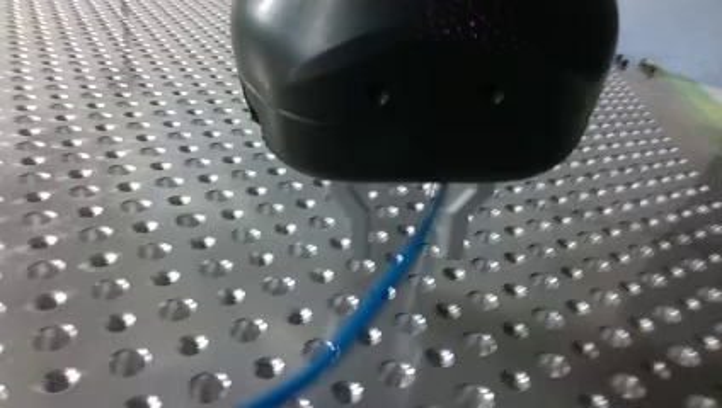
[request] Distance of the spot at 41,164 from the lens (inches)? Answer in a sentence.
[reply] The spot at 41,164 is at a depth of 7.5 inches.
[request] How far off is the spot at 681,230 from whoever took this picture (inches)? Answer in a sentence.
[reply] The spot at 681,230 has a depth from the camera of 8.9 inches.
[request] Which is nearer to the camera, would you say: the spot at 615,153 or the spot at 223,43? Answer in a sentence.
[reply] Comparing the spot at 615,153 and the spot at 223,43, the smaller distance from the camera belongs to the spot at 615,153.
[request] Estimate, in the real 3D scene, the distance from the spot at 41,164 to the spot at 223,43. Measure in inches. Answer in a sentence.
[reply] The spot at 223,43 lies at a distance from the spot at 41,164 of about 8.9 inches.
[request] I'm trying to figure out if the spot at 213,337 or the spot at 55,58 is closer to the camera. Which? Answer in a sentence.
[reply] Of the spot at 55,58 and the spot at 213,337, the one nearer the lens is the spot at 213,337.
